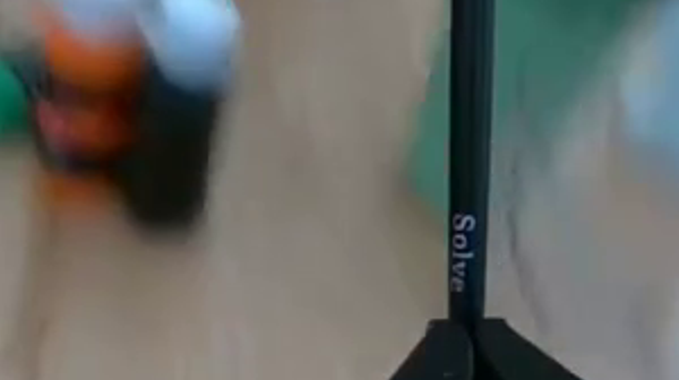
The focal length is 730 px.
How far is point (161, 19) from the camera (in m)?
0.233
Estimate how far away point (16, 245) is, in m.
0.267
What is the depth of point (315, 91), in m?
0.401
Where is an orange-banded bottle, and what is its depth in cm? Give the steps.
Position in the image: (84, 93)
Edge pixels: (45, 59), (140, 70)
Size in the image = √((140 - 45)² + (70 - 59)²) = 96 px
Physical size ≈ 3.1 cm
Depth = focal length × physical size / size in the image = 730 × 3.1 / 96 = 23.6 cm
